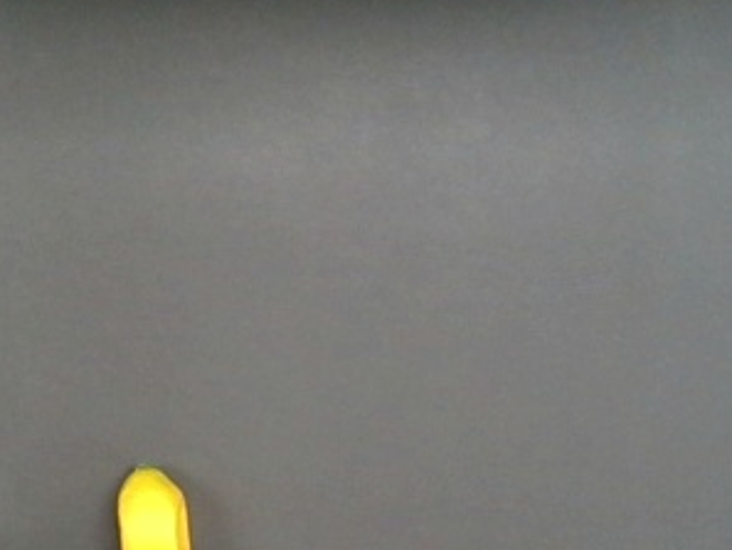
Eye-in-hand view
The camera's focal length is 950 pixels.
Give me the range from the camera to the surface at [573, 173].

64.6 cm

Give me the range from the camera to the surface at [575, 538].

65.0 cm

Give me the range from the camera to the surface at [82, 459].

58.8 cm

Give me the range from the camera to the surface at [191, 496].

60.1 cm

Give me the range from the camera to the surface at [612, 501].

65.5 cm

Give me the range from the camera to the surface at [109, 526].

59.1 cm

